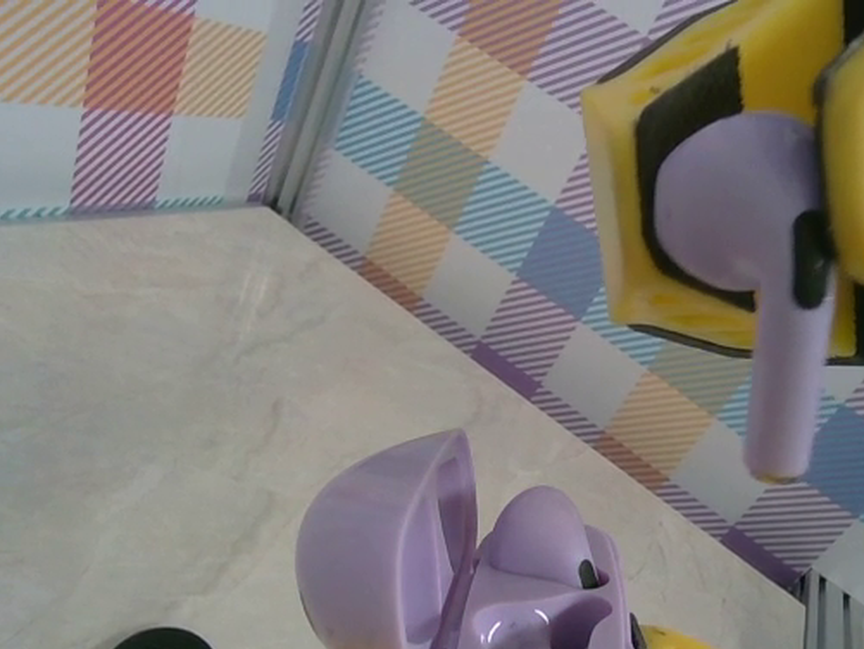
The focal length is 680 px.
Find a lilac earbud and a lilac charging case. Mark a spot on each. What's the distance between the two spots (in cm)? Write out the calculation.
Lilac earbud: at (738, 189), depth ~ 5.7 cm
Lilac charging case: at (409, 604), depth ~ 6.6 cm
Gap across the image ~ 4.8 cm
Depth gap = 6.6 - 5.7 = 0.9 cm
Distance = sqrt(gap across the image**2 + depth gap**2) = sqrt(4.8**2 + 0.9**2) = 4.9 cm
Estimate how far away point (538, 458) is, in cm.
62.5
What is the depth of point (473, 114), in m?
0.709
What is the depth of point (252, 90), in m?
0.686
